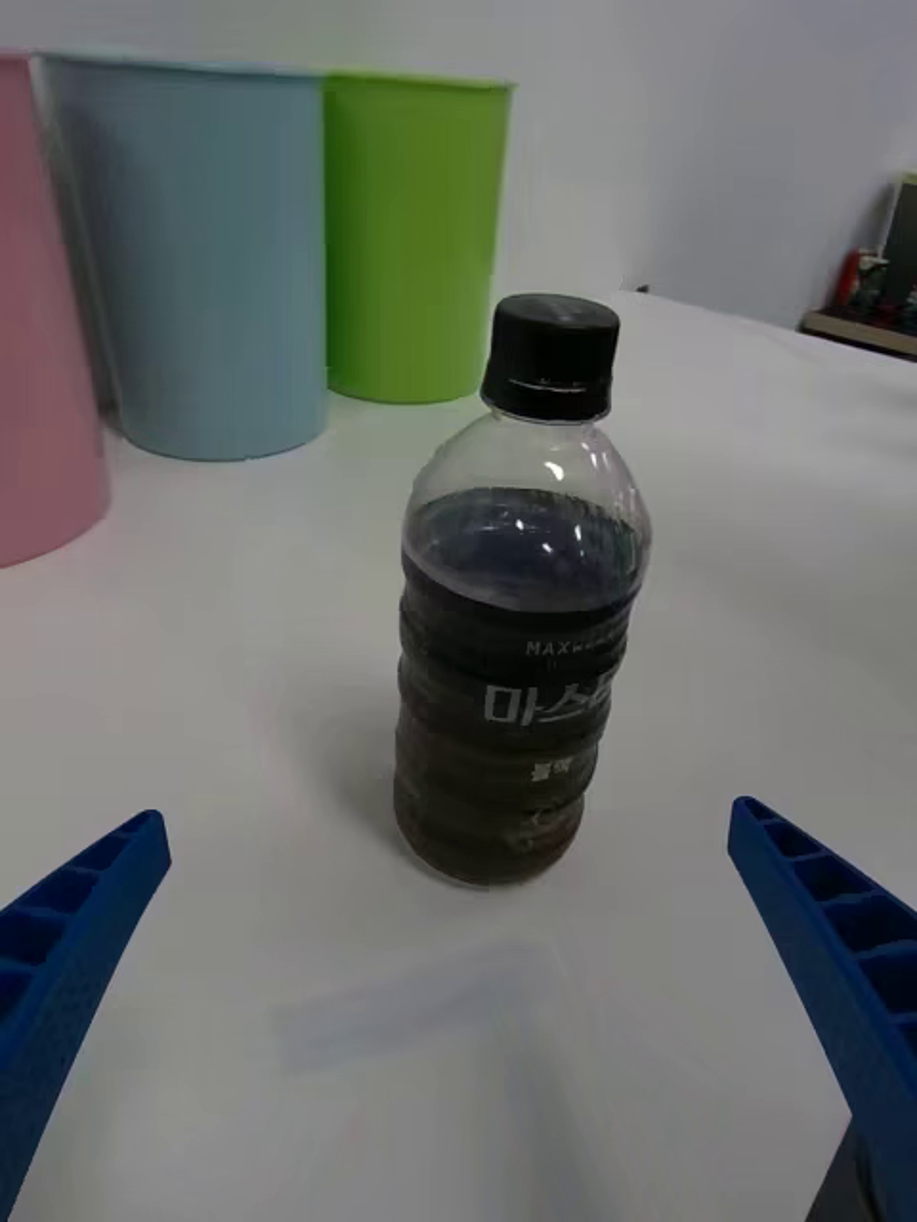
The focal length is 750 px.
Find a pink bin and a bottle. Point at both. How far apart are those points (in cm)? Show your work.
Pink bin: pixel (52, 472), depth ≈ 39.2 cm
Bottle: pixel (524, 562), depth ≈ 18.3 cm
Offset across the image ≈ 23.7 cm
Depth offset = 39.2 - 18.3 = 20.9 cm
Total distance = √(offset across the image² + depth offset²) = √(23.7² + 20.9²) = 31.6 cm
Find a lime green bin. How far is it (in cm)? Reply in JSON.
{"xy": [411, 193], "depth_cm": 52.2}
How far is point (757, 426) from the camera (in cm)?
61.6
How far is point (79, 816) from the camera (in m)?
0.268
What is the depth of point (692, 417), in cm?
62.5
